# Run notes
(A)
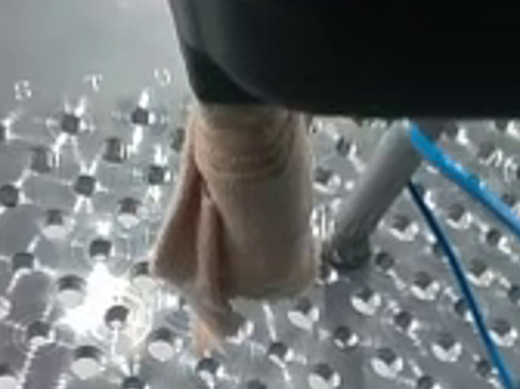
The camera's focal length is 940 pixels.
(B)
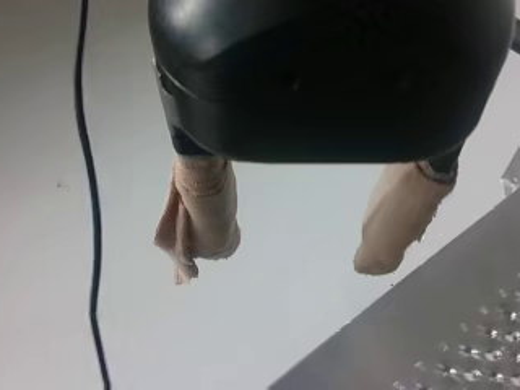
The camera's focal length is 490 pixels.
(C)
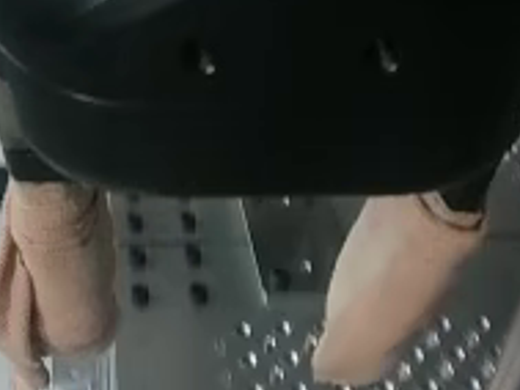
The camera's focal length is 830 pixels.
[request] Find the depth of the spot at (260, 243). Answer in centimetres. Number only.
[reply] 45.3
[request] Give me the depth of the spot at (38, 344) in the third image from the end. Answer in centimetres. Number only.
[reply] 25.6
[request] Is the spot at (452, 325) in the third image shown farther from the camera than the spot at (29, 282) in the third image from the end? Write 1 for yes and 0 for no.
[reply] 1
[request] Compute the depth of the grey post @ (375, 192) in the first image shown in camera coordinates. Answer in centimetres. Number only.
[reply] 25.1
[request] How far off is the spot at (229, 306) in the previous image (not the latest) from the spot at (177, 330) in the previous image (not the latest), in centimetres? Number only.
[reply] 12.4
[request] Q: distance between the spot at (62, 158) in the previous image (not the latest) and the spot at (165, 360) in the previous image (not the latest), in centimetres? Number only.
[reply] 64.7
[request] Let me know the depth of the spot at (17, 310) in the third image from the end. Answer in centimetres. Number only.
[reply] 25.9
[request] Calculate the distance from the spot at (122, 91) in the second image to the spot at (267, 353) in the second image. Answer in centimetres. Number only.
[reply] 91.0
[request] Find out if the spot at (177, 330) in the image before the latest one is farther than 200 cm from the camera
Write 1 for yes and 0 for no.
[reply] 0
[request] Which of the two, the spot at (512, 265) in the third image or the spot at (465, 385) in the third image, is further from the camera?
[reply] spot at (512, 265) in the third image
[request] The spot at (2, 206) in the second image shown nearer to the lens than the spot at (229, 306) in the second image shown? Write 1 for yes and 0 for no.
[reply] 0
